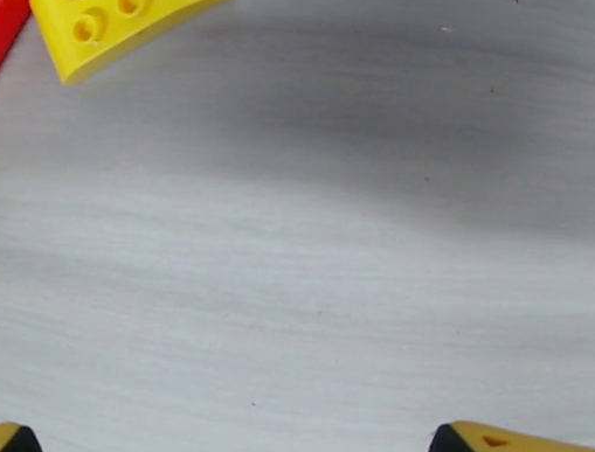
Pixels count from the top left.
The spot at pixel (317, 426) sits 17.7 centimeters from the camera.
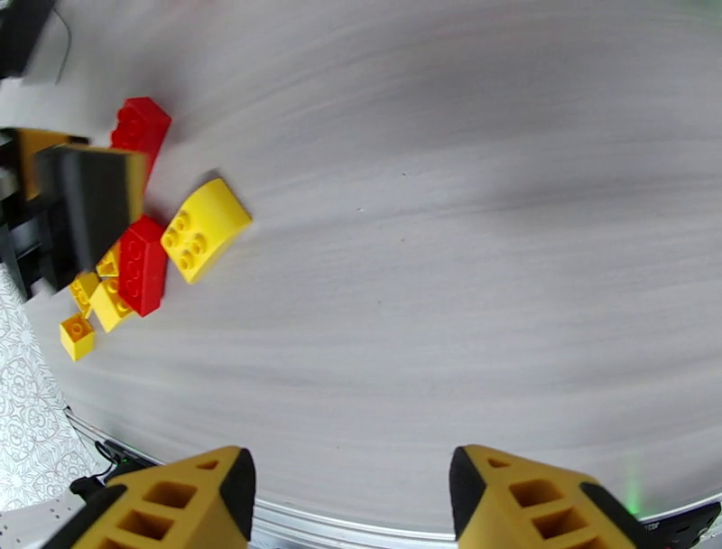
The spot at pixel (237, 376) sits 24.7 centimeters from the camera.
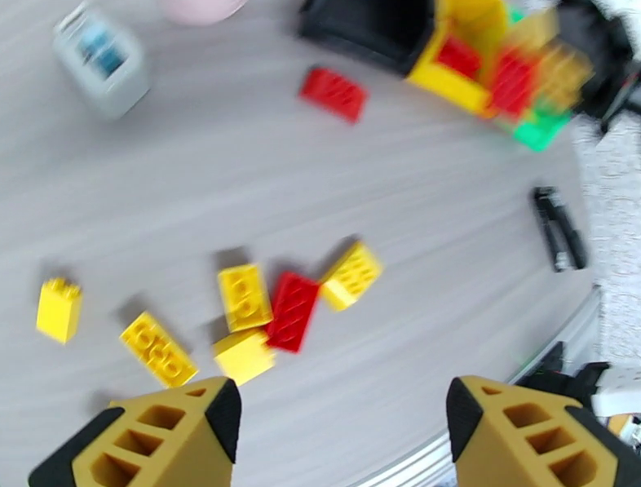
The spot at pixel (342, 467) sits 31.8 centimeters from the camera.
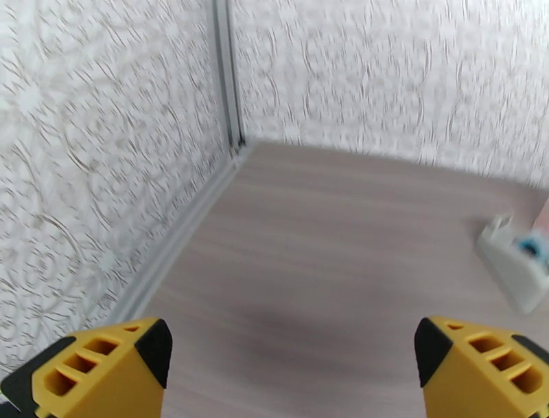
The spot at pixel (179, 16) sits 31.4 centimeters from the camera.
